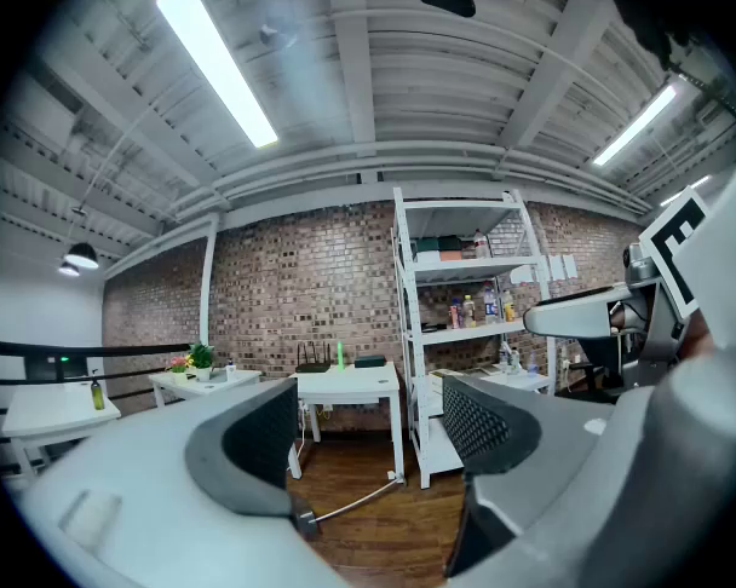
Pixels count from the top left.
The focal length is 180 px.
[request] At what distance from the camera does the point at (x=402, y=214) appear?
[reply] 1.07 metres.
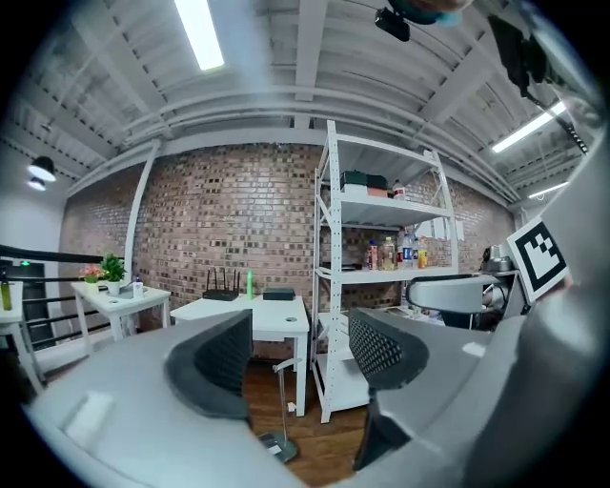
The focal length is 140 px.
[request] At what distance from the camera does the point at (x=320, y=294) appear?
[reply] 1.30 metres.
